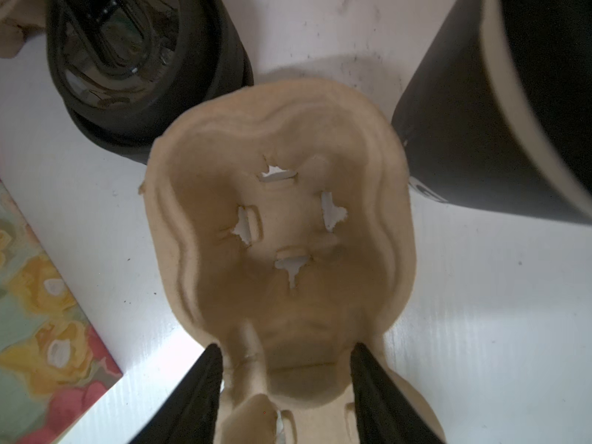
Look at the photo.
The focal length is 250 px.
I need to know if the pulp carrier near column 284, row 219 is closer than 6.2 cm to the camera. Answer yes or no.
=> no
